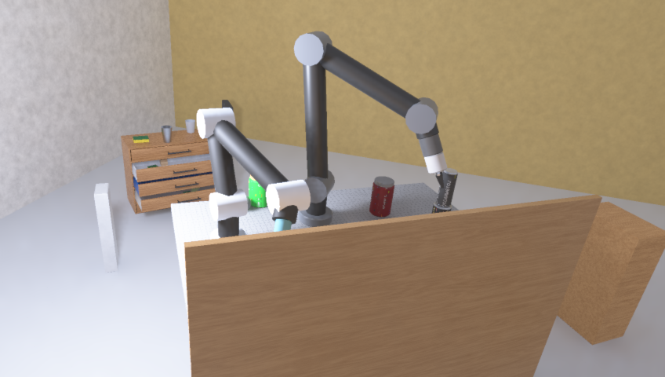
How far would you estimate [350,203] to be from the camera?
1.861 meters

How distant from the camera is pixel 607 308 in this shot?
7.594ft

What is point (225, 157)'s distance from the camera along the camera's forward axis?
140.6 centimetres

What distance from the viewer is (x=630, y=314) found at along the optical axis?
7.947 feet

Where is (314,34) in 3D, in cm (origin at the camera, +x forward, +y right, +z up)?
(139.7, -5.7, 47.9)

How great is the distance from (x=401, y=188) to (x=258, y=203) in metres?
0.673

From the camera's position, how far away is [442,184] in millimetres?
1484

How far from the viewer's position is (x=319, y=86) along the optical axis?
147.4 cm

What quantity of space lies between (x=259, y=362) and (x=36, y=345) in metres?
1.574

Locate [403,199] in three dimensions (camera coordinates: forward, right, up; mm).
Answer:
(1942, 307, -46)

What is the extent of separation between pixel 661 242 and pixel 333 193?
1.665 metres

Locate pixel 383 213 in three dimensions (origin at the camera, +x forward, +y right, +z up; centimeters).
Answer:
(176.0, 20.1, -9.7)

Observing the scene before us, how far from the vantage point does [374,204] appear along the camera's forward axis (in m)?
1.755

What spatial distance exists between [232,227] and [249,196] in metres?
0.314

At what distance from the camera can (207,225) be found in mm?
1597

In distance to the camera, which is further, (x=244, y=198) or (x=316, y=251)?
(x=244, y=198)

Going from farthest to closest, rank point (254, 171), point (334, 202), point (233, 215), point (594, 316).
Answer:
point (594, 316)
point (334, 202)
point (233, 215)
point (254, 171)

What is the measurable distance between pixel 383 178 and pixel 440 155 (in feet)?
1.070

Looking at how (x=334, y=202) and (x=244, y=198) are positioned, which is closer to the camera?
(x=244, y=198)

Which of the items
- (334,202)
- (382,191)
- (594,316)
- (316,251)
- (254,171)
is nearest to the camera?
(316,251)

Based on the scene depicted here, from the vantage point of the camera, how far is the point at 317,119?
1.515 meters

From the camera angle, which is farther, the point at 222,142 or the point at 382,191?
the point at 382,191

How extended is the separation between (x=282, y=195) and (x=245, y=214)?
0.266 m
